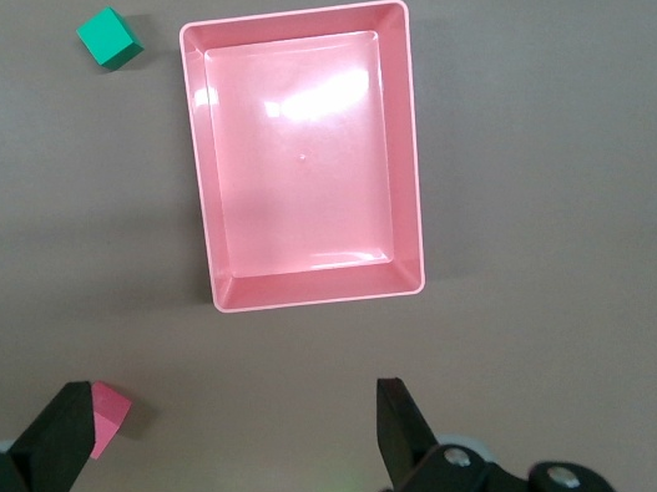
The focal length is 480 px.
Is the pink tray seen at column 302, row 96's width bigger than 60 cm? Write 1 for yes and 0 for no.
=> 0
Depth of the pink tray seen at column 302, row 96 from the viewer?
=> 60.7 cm
